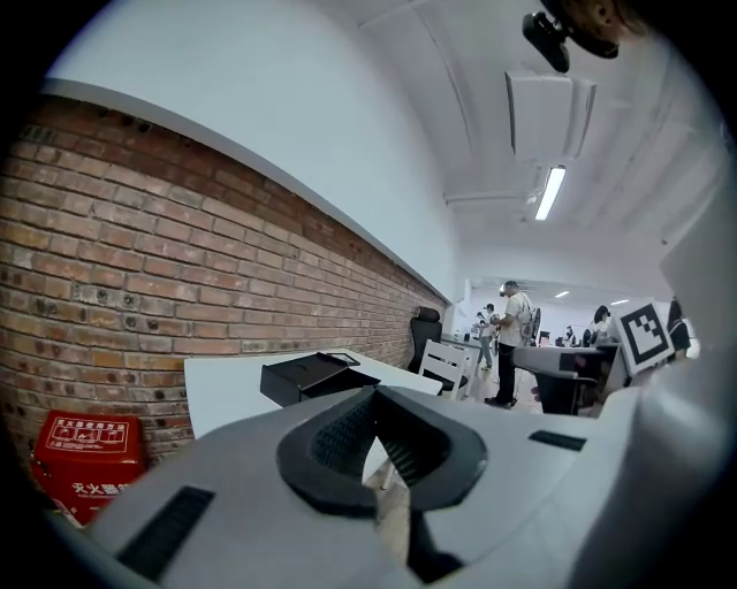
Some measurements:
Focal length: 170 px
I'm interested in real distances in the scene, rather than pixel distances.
Please give distance of the spot at (477, 207) from the spot at (523, 237). Tell me briefly.
Roughly 1.17 meters.
Does the spot at (451, 333) appear closer to the camera than the spot at (274, 372) in this picture? Write 1 for yes and 0 for no.
0
distance from the box at (310, 374) to the spot at (445, 155)? Tell me briefly. Answer "absent" if you can't see it.
Around 2.72 meters.
